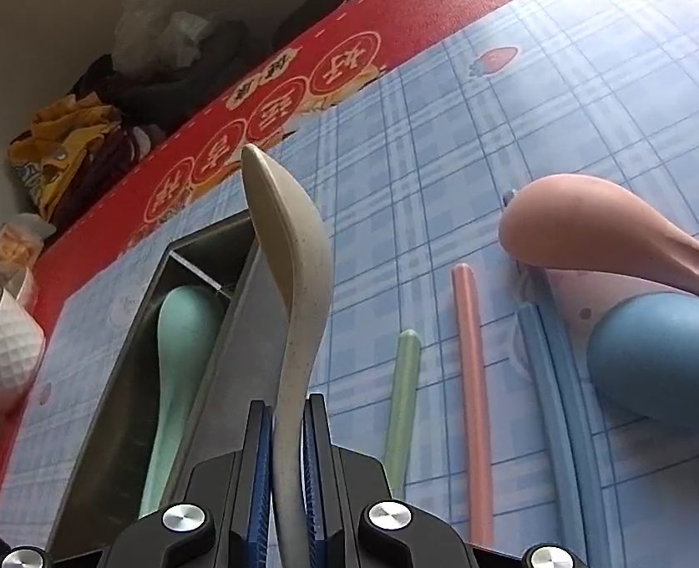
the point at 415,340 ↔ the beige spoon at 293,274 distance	81 mm.
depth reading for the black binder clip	Not in frame.
